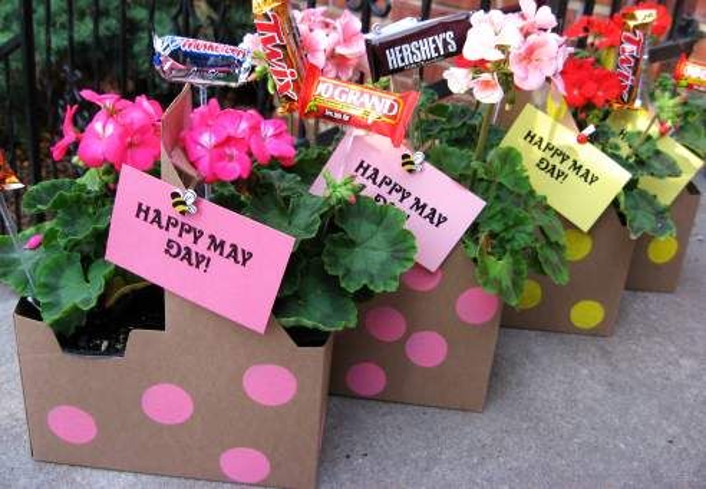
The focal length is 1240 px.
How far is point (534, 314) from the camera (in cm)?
111.7
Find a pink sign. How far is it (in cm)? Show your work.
Pixel: (198, 250)
Edge pixels: (114, 208), (277, 290)
Apparent size = √((277 - 114)² + (290 - 208)²) = 182 px
Real size ≈ 12.0 cm
Depth = focal length × real size / apparent size = 1240 × 12.0 / 182 = 81.8 cm
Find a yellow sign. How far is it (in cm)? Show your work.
Pixel: (566, 168)
Edge pixels: (517, 119), (606, 207)
Apparent size = √((606 - 517)² + (207 - 119)²) = 125 px
Real size ≈ 10.2 cm
Depth = focal length × real size / apparent size = 1240 × 10.2 / 125 = 101.2 cm
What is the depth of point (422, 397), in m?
0.991
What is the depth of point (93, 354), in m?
0.855
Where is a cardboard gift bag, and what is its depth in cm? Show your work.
Pixel: (178, 400)
Edge pixels: (23, 389), (325, 409)
Apparent size = √((325 - 23)² + (409 - 389)²) = 303 px
Real size ≈ 21.1 cm
Depth = focal length × real size / apparent size = 1240 × 21.1 / 303 = 86.3 cm
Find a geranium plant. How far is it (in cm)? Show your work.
Pixel: (316, 222)
Edge pixels: (198, 108), (373, 291)
Apparent size = √((373 - 198)² + (291 - 108)²) = 253 px
Real size ≈ 17.6 cm
Depth = focal length × real size / apparent size = 1240 × 17.6 / 253 = 86.3 cm
